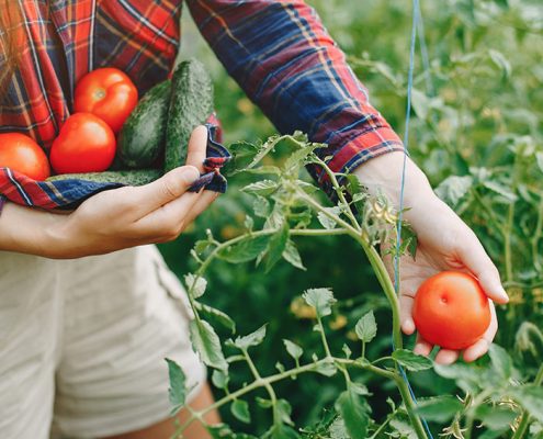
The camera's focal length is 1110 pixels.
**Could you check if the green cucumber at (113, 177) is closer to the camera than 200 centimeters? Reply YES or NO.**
YES

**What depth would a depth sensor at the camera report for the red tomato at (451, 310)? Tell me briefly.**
95.7 centimeters from the camera.

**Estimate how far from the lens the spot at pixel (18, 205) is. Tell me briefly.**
Somewhere near 103.8 centimeters.

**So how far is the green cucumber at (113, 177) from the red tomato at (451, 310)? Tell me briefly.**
Looks like 36.3 centimeters.

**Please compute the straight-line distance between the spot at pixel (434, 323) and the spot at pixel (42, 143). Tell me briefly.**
They're about 43.8 centimeters apart.

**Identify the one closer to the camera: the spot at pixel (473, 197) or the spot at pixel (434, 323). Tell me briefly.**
The spot at pixel (434, 323) is in front.

